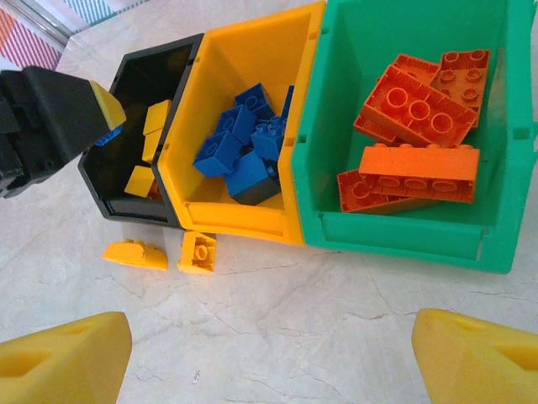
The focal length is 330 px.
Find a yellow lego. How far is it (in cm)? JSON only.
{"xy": [198, 247], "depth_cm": 28.9}
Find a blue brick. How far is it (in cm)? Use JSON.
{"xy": [238, 119], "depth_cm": 28.8}
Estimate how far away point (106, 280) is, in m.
0.370
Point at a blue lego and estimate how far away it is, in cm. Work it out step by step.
Location: (219, 153)
Opposite edges: (207, 176), (231, 133)
Apparent size = sqrt((231 - 207)**2 + (176 - 133)**2) = 49 px
Actual size ~ 4.2 cm
Depth = focal length * actual size / apparent size = 330 * 4.2 / 49 = 28.3 cm
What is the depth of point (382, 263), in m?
0.237
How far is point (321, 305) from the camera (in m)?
0.247
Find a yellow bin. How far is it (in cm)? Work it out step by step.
Location: (270, 50)
Opposite edges: (228, 233), (247, 22)
Apparent size = sqrt((247 - 228)**2 + (233 - 22)**2) = 212 px
Actual size ~ 18.1 cm
Depth = focal length * actual size / apparent size = 330 * 18.1 / 212 = 28.2 cm
